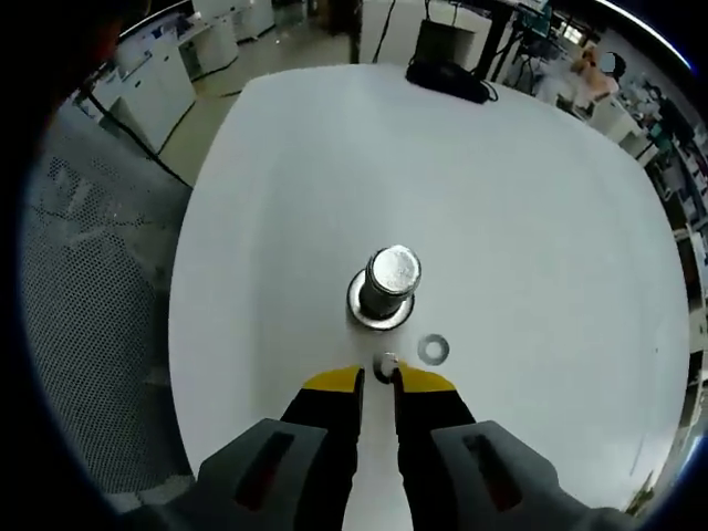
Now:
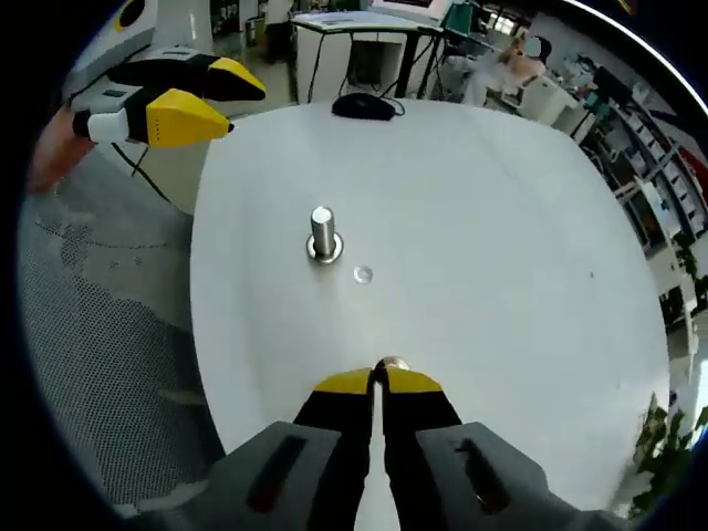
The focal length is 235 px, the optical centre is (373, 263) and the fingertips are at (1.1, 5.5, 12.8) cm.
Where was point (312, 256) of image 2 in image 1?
[354, 308]
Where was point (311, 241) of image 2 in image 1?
[357, 288]
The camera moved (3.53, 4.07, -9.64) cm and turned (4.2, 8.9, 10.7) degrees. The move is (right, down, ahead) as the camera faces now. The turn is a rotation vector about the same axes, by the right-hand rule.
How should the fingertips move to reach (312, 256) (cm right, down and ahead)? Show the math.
Same point in image 1: (354, 308)
Lens distortion: small
With the camera's turn undone = (354, 308) rotated by (-4.2, -8.9, -10.7) degrees = (327, 334)
Shift in y = 334 - 256 = 78 px
Pixels from centre = 334 - 263 = 71 px
Depth = (focal length * move down - pixels from centre * move ahead) / shift = (235 * 4.07 - 71 * (-9.64)) / 78 = (956.45 - (-684.44)) / 78 = 1640.89 / 78 = 21.0 cm
Right of the camera = (x - centre x) * depth / focal length = (312 - 373) * 21.0 / 235 = -5.5 cm
Down from the camera = (y - centre y) * depth / focal length = (256 - 263) * 21.0 / 235 = -0.6 cm
Offset = (right, down, depth) - fingertips = (-5.5, -0.6, 21.0) - (1.1, 5.5, 12.8) = (-6.6, -6.1, 8.2) cm
Would the fingertips close on that exact spot? no
